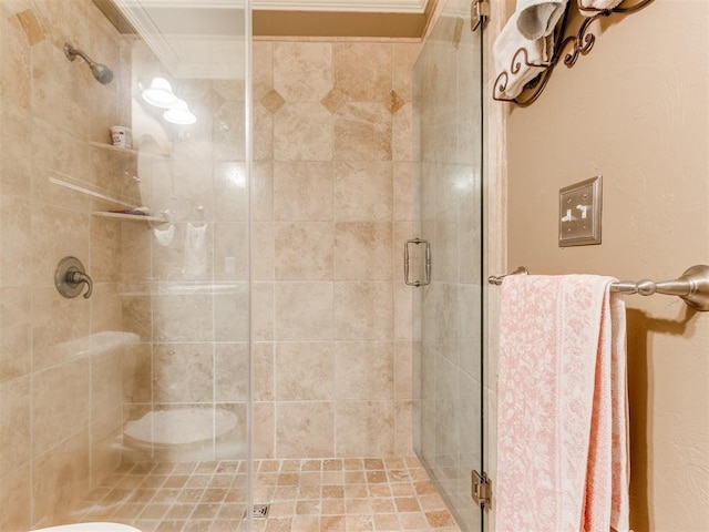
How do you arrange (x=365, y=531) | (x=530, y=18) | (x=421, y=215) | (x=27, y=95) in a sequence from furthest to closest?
(x=421, y=215) → (x=365, y=531) → (x=27, y=95) → (x=530, y=18)

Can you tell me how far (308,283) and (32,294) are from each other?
3.53ft

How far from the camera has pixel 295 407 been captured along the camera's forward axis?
1791mm

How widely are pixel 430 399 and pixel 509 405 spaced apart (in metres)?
0.93

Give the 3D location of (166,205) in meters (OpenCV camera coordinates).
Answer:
(-0.68, -0.22, 1.21)

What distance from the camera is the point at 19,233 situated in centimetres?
101

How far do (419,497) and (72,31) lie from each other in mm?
2197

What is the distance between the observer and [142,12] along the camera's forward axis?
1.18 metres

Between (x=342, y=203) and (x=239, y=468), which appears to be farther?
(x=342, y=203)

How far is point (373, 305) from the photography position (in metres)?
1.82

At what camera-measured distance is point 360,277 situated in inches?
71.4

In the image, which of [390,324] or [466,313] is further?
[390,324]

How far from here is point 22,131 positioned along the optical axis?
101 centimetres

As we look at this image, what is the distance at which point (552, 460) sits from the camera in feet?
2.03

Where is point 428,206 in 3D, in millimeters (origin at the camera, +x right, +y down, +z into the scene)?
(361, -291, 1624)

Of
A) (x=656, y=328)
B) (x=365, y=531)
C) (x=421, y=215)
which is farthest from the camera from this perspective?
(x=421, y=215)

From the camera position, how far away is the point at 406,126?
71.8 inches

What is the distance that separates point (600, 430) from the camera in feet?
1.76

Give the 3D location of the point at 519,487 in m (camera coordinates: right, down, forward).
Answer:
(0.35, 0.47, 0.70)

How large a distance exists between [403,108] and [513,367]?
155 cm

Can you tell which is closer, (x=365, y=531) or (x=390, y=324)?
(x=365, y=531)

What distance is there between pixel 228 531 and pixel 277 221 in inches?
52.0

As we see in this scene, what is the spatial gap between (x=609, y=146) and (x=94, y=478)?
1760 mm
